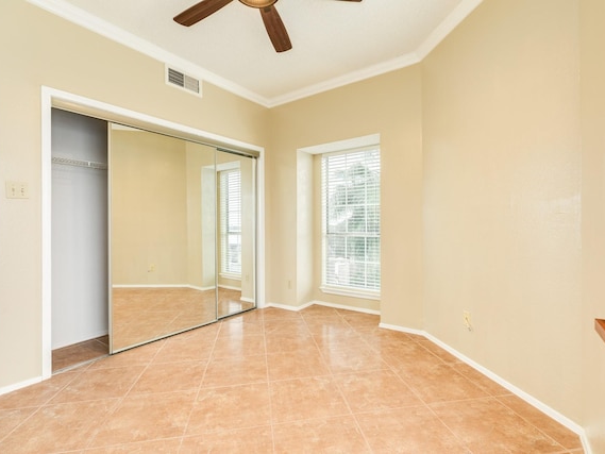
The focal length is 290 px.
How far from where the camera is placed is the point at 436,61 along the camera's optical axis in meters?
2.74

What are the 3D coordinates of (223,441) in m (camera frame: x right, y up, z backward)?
(-0.42, -1.15, -1.57)

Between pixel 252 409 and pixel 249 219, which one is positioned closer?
pixel 252 409

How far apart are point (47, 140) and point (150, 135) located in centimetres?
88

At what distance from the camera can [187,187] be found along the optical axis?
10.8ft

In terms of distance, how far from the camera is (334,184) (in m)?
4.17

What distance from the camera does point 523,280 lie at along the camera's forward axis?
1862mm

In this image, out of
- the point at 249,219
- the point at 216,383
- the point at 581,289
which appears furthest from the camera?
the point at 249,219

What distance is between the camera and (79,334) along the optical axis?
2.92 meters

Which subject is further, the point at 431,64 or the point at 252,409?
the point at 431,64

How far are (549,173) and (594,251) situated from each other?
0.57m

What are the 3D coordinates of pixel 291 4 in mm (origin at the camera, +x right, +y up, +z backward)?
(-80, 1749, -2298)

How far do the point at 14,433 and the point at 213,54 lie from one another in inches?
130

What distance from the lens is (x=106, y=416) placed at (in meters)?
1.81

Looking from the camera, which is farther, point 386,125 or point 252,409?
point 386,125

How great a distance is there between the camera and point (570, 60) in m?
1.55

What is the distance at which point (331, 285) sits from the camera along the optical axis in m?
4.22

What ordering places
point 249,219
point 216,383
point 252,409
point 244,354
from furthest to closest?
point 249,219 → point 244,354 → point 216,383 → point 252,409

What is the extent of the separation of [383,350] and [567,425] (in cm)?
131

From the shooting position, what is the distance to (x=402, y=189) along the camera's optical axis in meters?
3.13

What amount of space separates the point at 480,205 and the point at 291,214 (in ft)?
7.81

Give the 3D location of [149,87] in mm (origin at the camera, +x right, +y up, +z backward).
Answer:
(-1487, 1356, -2879)

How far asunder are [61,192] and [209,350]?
6.68ft
